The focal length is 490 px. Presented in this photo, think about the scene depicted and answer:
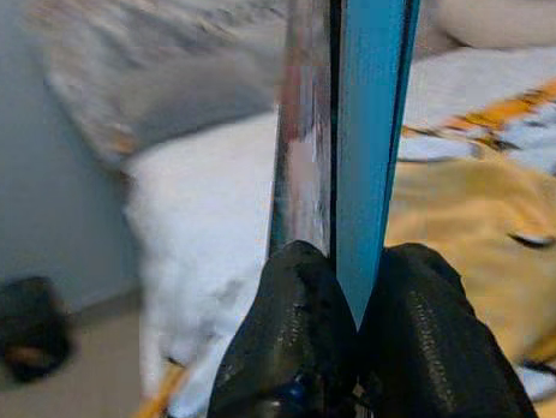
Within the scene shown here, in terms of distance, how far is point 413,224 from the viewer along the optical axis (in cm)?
40.4

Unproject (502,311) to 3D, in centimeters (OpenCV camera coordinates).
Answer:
(15.2, 7.0, 31.7)

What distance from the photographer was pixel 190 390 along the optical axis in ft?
0.98

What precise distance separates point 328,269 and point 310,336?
1.6 cm

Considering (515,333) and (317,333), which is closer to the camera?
(317,333)

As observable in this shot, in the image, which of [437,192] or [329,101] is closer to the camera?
[329,101]

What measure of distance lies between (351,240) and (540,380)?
0.27 m

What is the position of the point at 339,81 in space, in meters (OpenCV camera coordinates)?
(0.009, -0.019, 0.073)

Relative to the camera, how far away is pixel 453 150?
1.532 ft

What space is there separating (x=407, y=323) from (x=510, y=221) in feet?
1.14

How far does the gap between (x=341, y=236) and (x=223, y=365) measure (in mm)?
27

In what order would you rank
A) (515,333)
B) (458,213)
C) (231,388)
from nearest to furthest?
(231,388) < (515,333) < (458,213)

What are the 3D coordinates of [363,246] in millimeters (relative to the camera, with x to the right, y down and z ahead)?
(14, 6, 78)

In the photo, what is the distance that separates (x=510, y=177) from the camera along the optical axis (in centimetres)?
41.9

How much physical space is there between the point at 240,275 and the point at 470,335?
49.1 centimetres

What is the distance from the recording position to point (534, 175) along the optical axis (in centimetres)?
42.3

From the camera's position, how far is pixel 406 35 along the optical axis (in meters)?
0.07

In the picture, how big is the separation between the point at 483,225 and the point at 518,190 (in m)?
0.06

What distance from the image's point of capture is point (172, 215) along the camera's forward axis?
2.723 ft

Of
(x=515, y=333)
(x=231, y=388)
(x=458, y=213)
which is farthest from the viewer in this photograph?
(x=458, y=213)

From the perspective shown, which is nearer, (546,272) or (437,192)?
(546,272)

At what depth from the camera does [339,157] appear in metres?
0.08

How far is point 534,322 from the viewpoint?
31.4 centimetres
